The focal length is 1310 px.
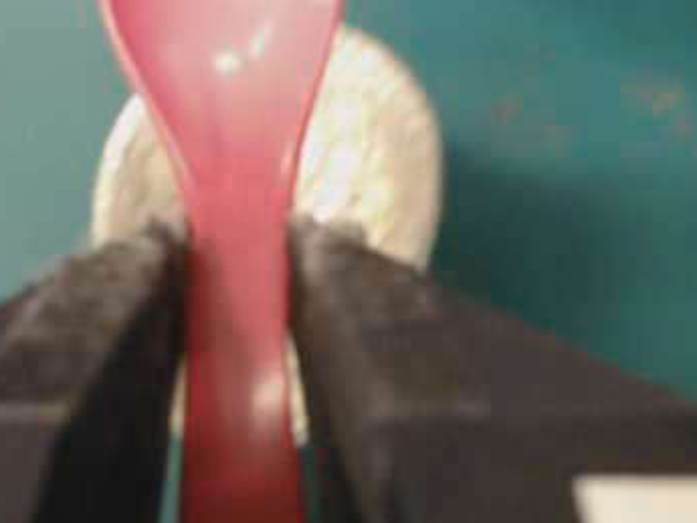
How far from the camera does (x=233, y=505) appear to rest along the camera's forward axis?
0.501ft

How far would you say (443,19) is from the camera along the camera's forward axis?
0.29 metres

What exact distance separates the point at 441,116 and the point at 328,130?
39 millimetres

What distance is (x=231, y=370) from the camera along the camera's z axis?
0.517ft

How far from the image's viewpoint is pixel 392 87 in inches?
9.59

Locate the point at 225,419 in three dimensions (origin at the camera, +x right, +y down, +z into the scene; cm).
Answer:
(-1.5, 1.9, 15.6)

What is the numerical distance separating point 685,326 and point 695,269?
1.3 centimetres

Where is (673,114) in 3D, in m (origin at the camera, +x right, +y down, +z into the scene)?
(0.067, -0.031, 0.275)

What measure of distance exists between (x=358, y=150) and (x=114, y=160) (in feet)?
0.15

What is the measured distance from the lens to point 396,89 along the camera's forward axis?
24.3 centimetres

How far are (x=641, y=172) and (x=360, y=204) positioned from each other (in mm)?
61

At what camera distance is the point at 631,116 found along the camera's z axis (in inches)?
10.86

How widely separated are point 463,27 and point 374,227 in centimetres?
7.0

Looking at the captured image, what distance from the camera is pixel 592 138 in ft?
0.90

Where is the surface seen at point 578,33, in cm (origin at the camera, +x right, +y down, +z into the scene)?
(5.0, -5.0, 28.9)

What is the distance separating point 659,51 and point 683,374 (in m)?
0.08

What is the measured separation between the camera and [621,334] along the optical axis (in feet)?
0.82

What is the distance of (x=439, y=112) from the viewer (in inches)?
11.03
